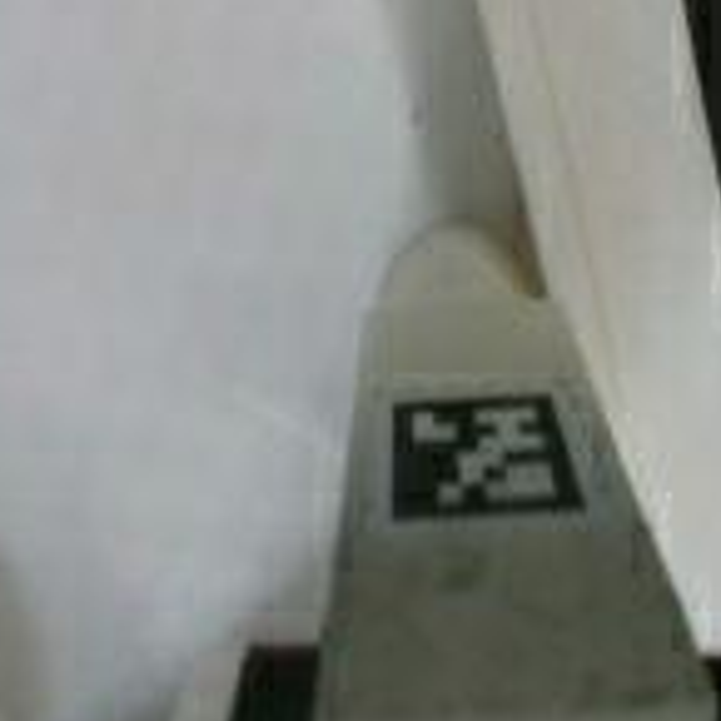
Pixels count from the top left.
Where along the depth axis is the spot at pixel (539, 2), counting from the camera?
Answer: around 11.2cm
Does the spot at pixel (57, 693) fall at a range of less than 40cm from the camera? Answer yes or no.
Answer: yes
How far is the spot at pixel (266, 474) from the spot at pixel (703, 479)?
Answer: around 8.0cm
